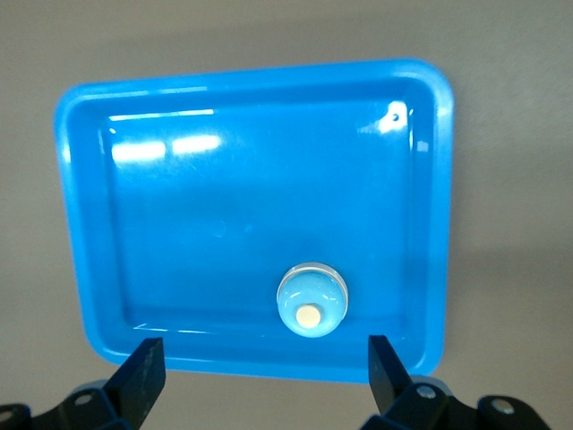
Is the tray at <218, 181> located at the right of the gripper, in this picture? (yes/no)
no
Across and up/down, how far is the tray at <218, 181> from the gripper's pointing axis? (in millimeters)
left: 52 mm, up: 73 mm
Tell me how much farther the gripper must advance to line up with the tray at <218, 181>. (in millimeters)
approximately 165 mm
